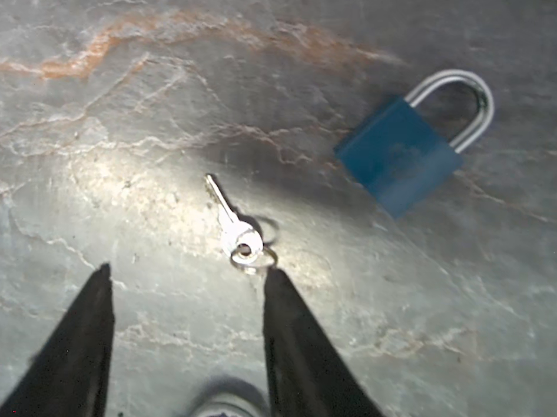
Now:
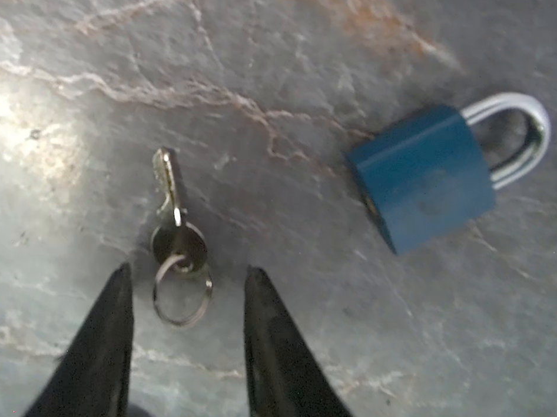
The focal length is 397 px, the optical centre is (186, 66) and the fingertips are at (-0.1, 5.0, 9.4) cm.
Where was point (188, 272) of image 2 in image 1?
[249, 263]
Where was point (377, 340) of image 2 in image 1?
[425, 300]
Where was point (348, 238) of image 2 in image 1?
[364, 215]
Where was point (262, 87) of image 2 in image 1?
[261, 116]
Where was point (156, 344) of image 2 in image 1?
[244, 326]
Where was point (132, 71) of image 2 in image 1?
[174, 128]
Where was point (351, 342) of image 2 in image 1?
[402, 305]
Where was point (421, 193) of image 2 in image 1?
[391, 167]
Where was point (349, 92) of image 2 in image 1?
[324, 103]
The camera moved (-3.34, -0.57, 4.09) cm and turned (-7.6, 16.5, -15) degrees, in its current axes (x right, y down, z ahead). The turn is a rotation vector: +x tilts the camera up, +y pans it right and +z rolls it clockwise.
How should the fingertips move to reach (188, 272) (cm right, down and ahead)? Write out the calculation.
Same point in image 1: (249, 263)
Lens distortion: small
Corrected for the turn = (249, 263) rotated by (7.6, -16.5, 15) degrees = (90, 198)
Shift in x = 90 - 188 = -98 px
Pixels from centre = 90 - 186 = -96 px
Depth = (focal length * move right - pixels from centre * move ahead) / shift = (397 * (-3.34) - (-96) * 4.09) / (-98) = (-1325.98 - (-392.64)) / (-98) = -933.34 / (-98) = 9.5 cm
Right of the camera ~ 0.0 cm
Down from the camera ~ 4.7 cm
Offset = (right, down, depth) - fingertips = (0.0, 4.7, 9.5) - (-0.1, 5.0, 9.4) = (0.1, -0.3, 0.1) cm
Between the fingers? yes
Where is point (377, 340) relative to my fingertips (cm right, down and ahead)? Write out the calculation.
Same point in image 1: (425, 300)
Lens distortion: small
Corrected for the turn = (425, 300) rotated by (7.6, -16.5, 15) degrees = (231, 247)
Shift in x = 231 - 377 = -146 px
Pixels from centre = 231 - 186 = 45 px
Depth = (focal length * move right - pixels from centre * move ahead) / shift = (397 * (-3.34) - 45 * 4.09) / (-146) = (-1325.98 - 184.05) / (-146) = -1510.03 / (-146) = 10.3 cm
Right of the camera ~ 4.9 cm
Down from the camera ~ 6.7 cm
Offset = (right, down, depth) - fingertips = (4.9, 6.7, 10.3) - (-0.1, 5.0, 9.4) = (5.0, 1.7, 0.9) cm
Between the fingers? no
